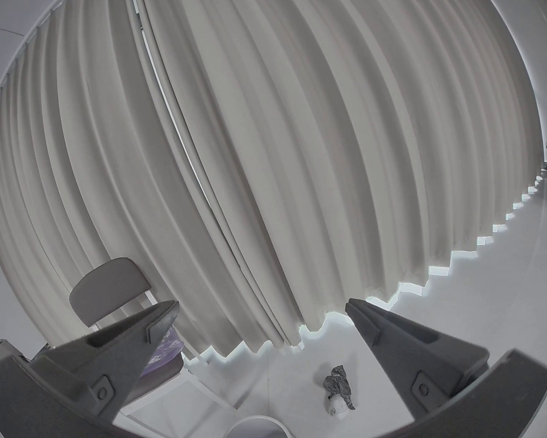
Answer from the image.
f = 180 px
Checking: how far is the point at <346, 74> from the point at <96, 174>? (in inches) 46.7 inches
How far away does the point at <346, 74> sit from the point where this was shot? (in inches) 21.1 inches
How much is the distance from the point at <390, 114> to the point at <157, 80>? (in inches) 36.2 inches
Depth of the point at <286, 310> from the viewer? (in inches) 31.7 inches
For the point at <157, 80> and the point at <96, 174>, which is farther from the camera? the point at <96, 174>
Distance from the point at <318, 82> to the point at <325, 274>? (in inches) 31.4 inches
